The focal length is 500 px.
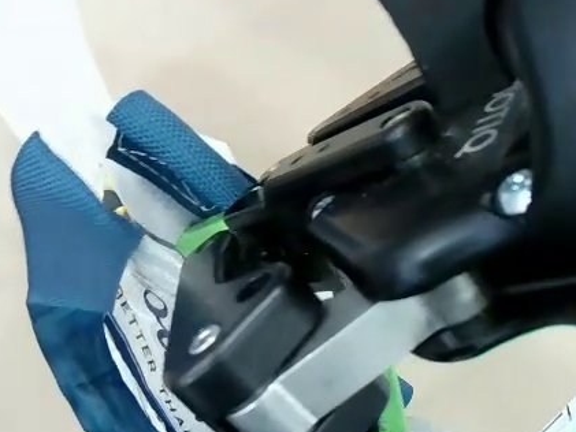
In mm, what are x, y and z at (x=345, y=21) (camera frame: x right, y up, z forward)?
(51, 182, 437)

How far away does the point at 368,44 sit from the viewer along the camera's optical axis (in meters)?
0.44

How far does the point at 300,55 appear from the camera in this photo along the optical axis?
419 millimetres

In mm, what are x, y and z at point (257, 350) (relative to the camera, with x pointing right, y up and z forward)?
(-4, -17, 61)

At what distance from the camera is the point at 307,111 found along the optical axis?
0.41 meters

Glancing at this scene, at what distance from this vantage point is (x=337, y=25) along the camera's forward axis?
434 millimetres

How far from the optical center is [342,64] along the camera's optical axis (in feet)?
1.42

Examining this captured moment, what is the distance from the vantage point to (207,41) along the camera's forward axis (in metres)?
0.39

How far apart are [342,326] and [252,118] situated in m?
0.35

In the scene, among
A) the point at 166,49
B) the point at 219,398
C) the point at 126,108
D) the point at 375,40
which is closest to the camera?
the point at 219,398

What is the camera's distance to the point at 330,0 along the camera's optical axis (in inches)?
17.08

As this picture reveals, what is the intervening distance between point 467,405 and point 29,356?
15.79 inches

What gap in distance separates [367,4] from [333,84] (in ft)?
0.32

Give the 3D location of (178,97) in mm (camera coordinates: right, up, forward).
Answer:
(-87, 94, 380)

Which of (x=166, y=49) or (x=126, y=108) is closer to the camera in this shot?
(x=126, y=108)

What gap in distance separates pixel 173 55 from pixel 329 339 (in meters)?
0.37

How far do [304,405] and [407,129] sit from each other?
4.3 centimetres

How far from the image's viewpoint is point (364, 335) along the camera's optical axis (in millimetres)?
61

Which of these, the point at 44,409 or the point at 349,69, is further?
the point at 349,69

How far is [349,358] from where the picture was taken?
2.43 inches

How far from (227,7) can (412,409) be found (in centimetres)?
39.6

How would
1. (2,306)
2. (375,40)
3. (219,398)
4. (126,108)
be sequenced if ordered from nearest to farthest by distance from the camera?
(219,398) < (126,108) < (2,306) < (375,40)
